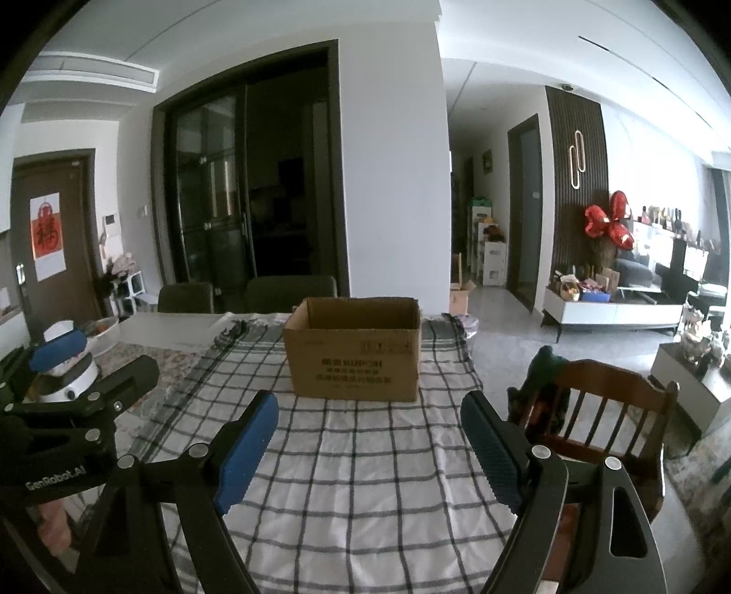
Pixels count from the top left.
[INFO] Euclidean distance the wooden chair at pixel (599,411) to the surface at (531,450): 556 millimetres.
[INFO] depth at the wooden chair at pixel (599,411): 409 millimetres.
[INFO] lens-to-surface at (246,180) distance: 1598 millimetres.
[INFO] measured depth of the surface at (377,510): 292 millimetres.
